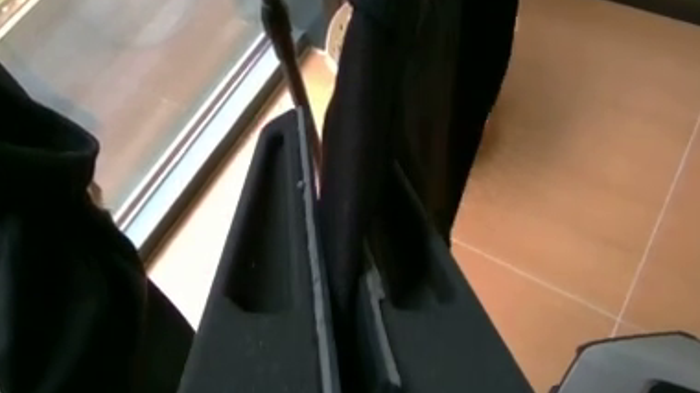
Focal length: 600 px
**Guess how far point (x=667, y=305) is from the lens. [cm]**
133.3 cm

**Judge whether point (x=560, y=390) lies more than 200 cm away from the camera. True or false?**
False

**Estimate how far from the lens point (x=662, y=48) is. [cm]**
166.2 cm

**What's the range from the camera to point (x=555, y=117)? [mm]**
1592 mm

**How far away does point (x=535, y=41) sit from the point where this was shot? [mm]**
1727 mm

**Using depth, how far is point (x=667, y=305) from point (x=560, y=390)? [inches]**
17.5 in

